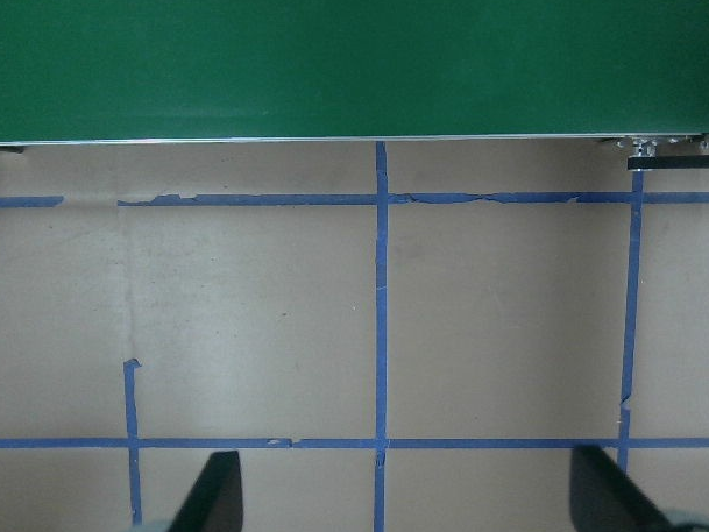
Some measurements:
Could you work out the distance between the point at (148,48) and the point at (611,245)?
[A] 43.5 centimetres
[B] 23.4 centimetres
[C] 12.6 centimetres
[A]
Could you work out the distance between the point at (140,497) and the point at (607,290)?
[A] 187.0 centimetres
[B] 97.0 centimetres
[C] 26.1 centimetres
[D] 50.3 centimetres
[D]
Could you work out the distance between the point at (105,4) and the point at (490,435)?
[A] 50.5 centimetres
[B] 27.4 centimetres
[A]
Tell me: the point at (148,48) or the point at (490,435), which is nearer the camera?
[A] the point at (490,435)
[B] the point at (148,48)
[B]
Tell me the distance between the camera and the point at (342,58).
[A] 59.0 centimetres
[B] 41.5 centimetres
[C] 29.2 centimetres
[D] 83.8 centimetres
[B]
Say whether the point at (105,4) sits closer to the lens than the point at (607,290) does.
[A] No
[B] Yes
[B]
